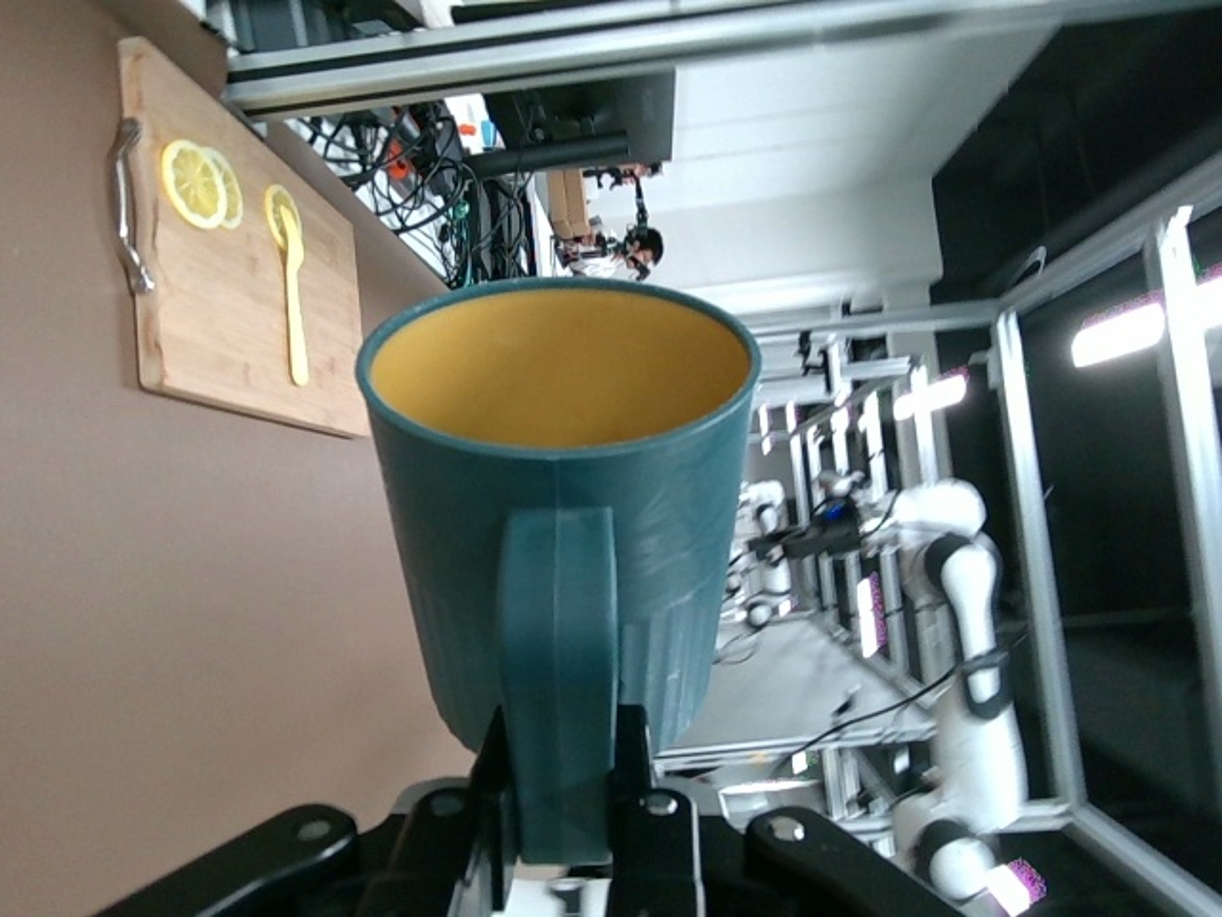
What's the range from the camera to the handle at (x=556, y=650)?
Roughly 107 mm.
Estimate the handle at (x=556, y=650)'s real width, not how big it looks in the image.
Roughly 17 mm.
How far back from the lens is the cup at (x=571, y=480)?
Roughly 118 mm.
